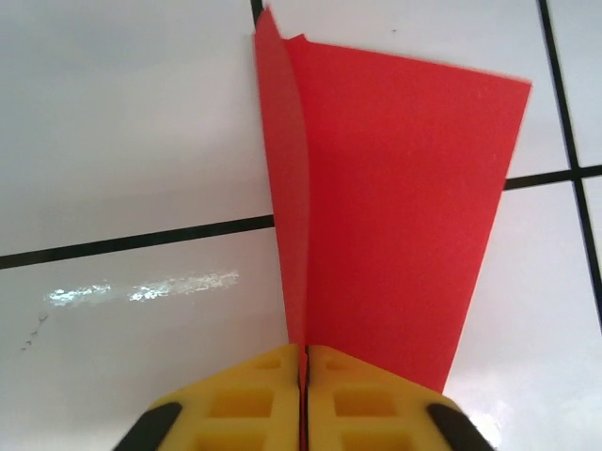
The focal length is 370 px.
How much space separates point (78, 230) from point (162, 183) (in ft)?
0.10

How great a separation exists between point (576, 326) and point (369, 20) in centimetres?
12.5

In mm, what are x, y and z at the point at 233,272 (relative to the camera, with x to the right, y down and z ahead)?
(-21, 14, 117)

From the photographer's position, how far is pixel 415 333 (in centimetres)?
11.8

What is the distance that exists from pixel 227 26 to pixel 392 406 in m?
0.12

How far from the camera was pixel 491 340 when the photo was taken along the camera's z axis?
122 mm

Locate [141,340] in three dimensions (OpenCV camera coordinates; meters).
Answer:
(-0.049, 0.035, 0.114)

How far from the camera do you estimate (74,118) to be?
0.382 ft

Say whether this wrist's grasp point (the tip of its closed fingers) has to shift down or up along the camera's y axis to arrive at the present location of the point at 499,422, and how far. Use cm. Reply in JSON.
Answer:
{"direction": "down", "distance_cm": 2.9}

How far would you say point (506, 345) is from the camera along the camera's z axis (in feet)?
0.40

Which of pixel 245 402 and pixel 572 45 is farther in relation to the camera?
pixel 572 45

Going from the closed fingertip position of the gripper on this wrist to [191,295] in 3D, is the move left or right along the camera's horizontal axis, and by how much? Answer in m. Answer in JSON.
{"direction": "left", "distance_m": 0.035}

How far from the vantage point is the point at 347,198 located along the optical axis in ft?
0.38

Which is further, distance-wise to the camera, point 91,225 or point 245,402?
point 91,225

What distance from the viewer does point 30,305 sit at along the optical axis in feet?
0.37

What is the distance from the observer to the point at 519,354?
4.81 inches

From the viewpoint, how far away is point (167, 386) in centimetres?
11.4

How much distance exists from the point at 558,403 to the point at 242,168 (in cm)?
13.0

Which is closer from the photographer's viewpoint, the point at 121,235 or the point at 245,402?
the point at 245,402

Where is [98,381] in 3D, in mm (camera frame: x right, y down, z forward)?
(-61, 47, 113)

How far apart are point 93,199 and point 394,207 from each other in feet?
0.31

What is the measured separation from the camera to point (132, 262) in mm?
115

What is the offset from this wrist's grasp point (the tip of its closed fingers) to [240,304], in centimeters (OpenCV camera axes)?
(-2.0, -1.0, 2.3)

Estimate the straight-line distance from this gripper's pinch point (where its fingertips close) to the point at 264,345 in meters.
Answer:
0.03
